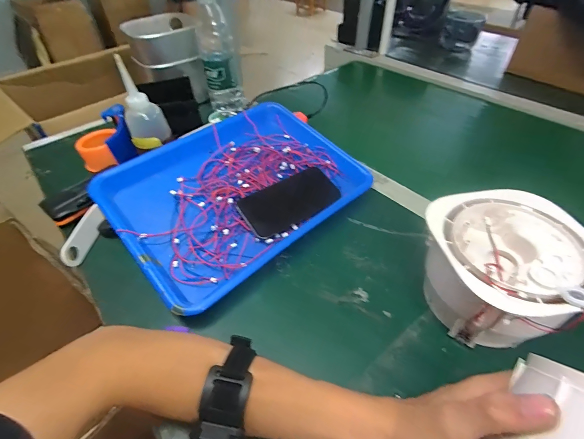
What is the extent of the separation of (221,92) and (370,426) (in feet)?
1.924

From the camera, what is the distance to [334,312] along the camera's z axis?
346mm

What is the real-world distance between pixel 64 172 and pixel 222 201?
39.0cm

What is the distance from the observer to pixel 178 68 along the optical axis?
1.974 feet

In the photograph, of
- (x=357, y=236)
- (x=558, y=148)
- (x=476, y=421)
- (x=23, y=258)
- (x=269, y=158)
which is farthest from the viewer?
(x=558, y=148)

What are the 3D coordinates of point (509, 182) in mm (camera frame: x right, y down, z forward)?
(702, -118, 1000)

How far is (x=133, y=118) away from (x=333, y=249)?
0.368 meters

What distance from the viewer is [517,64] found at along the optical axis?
0.736m

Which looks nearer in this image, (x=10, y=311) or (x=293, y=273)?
(x=293, y=273)

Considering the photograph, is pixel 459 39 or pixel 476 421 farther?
pixel 459 39

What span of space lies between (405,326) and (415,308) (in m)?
0.026

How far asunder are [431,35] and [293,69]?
2.427ft

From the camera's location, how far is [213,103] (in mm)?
659

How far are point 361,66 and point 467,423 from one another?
0.960 metres

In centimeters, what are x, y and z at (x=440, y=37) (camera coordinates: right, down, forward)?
(43.3, -52.9, 90.6)

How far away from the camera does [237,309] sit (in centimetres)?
35.4

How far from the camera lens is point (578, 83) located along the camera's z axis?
26.34 inches

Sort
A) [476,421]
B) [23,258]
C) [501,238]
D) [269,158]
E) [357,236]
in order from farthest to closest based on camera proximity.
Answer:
1. [23,258]
2. [269,158]
3. [357,236]
4. [501,238]
5. [476,421]

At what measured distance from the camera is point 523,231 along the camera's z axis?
0.303m

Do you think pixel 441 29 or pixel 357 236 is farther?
pixel 441 29

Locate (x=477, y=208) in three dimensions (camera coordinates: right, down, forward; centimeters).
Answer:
(19.2, -1.1, 32.1)

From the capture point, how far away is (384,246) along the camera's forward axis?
40.8 centimetres

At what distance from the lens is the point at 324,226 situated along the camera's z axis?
1.403 feet
